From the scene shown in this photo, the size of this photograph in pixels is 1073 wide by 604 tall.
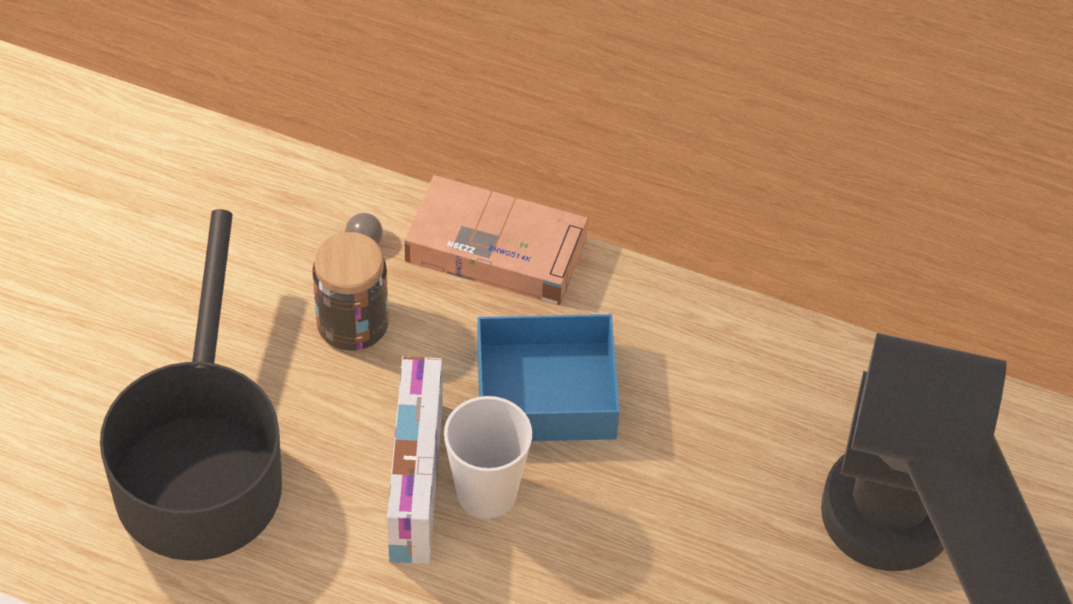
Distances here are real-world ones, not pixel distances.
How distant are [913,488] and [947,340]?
1111 millimetres

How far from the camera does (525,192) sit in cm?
354.7

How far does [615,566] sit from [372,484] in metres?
0.25

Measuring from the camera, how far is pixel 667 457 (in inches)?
98.49

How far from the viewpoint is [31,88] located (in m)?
2.75

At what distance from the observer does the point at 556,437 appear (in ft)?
8.21

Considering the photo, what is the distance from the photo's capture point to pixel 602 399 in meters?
2.54

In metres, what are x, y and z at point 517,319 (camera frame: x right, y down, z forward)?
(-0.019, 0.017, 2.533)

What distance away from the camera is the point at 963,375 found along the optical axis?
205.3 centimetres

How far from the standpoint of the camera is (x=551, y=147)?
3.60 m

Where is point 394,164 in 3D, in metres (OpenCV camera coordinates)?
(-0.202, -0.195, 3.569)

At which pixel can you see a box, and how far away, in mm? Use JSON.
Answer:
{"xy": [415, 461], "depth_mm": 2391}

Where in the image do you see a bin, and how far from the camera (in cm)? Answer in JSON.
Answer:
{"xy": [552, 372], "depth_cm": 255.2}

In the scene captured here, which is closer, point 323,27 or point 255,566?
point 255,566

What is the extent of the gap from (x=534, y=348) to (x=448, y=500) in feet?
0.65

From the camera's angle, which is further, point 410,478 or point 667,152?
point 667,152

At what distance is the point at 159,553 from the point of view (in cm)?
242.1

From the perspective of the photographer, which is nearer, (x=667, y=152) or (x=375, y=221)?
(x=375, y=221)

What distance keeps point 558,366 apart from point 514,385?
0.05m
